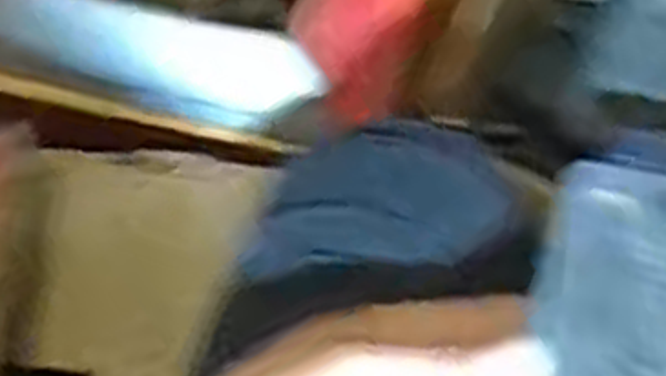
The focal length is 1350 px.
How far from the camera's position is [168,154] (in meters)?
0.706

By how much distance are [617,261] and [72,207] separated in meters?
0.332

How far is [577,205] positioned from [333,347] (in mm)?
99

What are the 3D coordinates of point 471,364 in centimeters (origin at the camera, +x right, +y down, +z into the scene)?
(4.6, 5.9, 44.7)

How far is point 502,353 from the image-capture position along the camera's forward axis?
0.445 metres

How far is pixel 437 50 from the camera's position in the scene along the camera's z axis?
84.7 centimetres

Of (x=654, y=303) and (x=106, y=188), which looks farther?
(x=106, y=188)

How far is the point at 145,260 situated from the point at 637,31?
402mm

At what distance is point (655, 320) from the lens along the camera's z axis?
1.526 feet

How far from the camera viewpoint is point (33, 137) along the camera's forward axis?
69.6 centimetres

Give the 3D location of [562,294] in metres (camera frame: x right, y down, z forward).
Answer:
(0.079, 0.037, 0.461)

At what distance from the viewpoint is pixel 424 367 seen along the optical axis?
448 millimetres

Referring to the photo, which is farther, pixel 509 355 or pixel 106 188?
pixel 106 188

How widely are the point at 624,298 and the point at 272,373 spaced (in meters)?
0.125

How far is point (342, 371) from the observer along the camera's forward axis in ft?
1.474

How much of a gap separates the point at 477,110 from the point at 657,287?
49.6cm

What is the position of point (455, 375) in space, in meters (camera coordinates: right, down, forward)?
(0.041, 0.063, 0.448)

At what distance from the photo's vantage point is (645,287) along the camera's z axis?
18.37 inches

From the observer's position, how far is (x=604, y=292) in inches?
18.26

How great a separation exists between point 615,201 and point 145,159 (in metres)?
0.309
